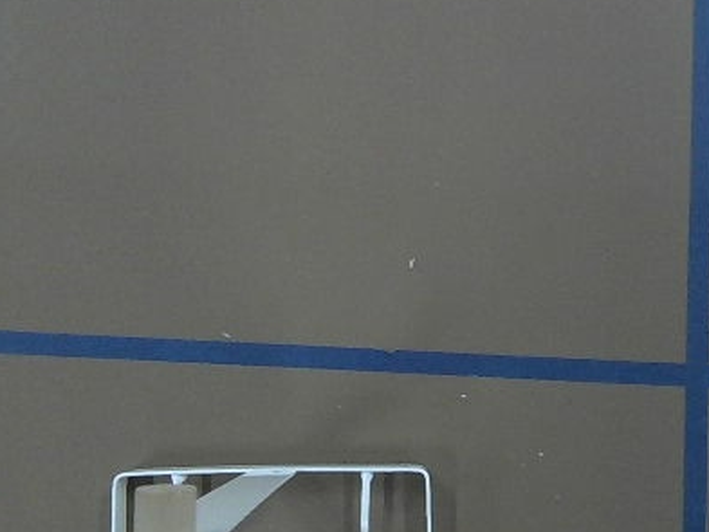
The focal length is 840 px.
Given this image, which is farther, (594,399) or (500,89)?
(500,89)

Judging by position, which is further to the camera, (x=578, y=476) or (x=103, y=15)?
(x=103, y=15)

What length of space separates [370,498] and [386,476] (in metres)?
0.011

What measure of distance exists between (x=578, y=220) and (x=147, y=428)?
0.210 meters

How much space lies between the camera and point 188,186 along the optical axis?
1.254 feet

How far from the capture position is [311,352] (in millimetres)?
366

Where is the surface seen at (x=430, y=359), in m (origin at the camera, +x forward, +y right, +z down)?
(0.363, 0.033, 0.041)

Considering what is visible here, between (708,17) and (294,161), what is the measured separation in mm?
197

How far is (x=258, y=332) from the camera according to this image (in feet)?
1.214

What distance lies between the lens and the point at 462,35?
38.3 cm

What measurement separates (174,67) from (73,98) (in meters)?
0.047

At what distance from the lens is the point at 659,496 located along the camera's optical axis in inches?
13.65

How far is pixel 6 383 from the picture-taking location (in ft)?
1.231

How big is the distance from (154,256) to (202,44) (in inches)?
3.90

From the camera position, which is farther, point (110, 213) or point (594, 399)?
point (110, 213)

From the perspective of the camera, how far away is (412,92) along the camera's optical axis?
38.1cm

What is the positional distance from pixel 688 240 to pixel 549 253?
62mm

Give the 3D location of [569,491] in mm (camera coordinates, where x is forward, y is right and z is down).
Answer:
(350, 92, 97)

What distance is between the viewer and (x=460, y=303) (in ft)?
1.198

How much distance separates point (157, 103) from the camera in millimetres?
389

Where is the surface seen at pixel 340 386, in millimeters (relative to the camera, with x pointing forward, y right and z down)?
(364, -6, 53)
